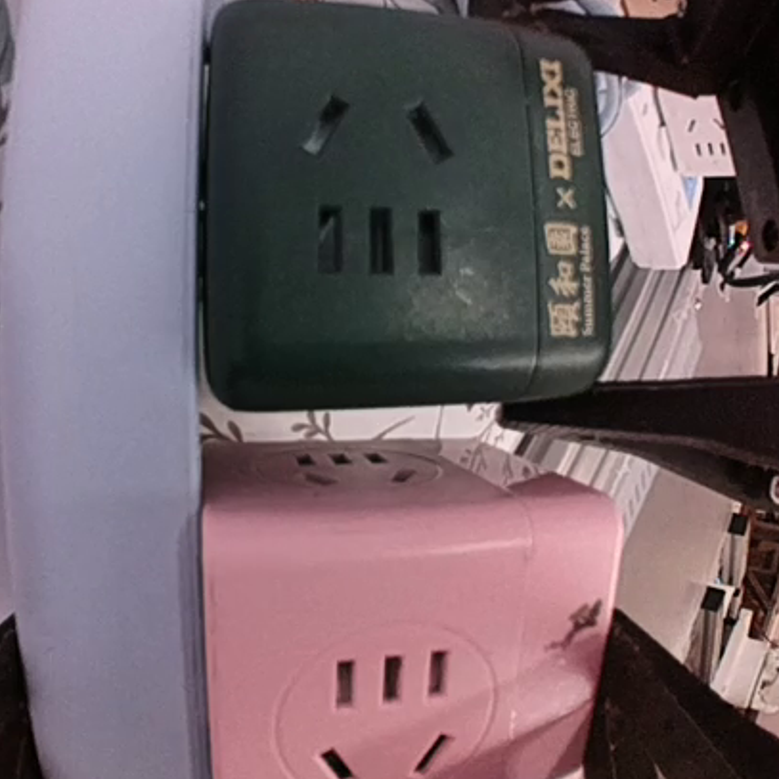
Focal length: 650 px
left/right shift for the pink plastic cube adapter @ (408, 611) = 1 centimeter right
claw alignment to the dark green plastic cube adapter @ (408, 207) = 1 centimeter right / 7 centimeters up
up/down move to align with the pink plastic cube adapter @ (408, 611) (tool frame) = 2 centimeters up
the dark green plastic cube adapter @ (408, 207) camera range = 8 centimeters
